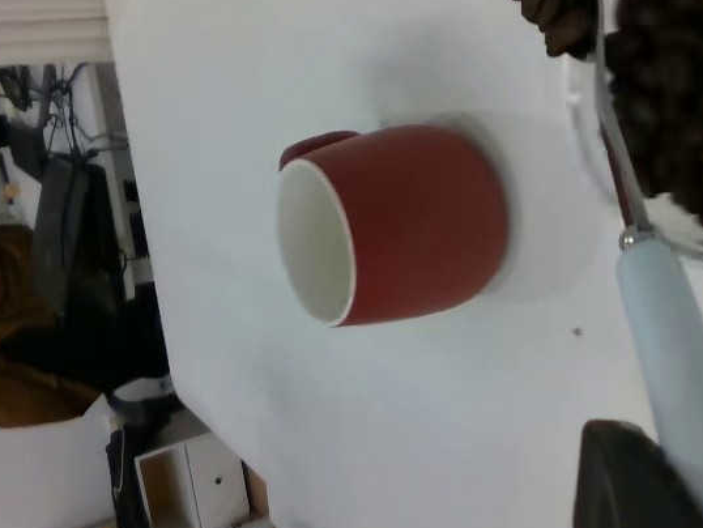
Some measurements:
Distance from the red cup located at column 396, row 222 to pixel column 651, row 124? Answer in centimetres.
around 14.4 centimetres
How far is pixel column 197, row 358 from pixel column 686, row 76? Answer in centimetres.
around 73.5 centimetres
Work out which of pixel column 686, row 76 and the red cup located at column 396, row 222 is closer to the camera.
pixel column 686, row 76
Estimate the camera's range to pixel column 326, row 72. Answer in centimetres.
around 49.0 centimetres
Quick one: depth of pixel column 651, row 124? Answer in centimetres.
around 20.7 centimetres
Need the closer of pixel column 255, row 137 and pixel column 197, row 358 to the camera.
pixel column 255, row 137
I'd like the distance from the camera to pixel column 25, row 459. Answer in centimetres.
around 342.4 centimetres
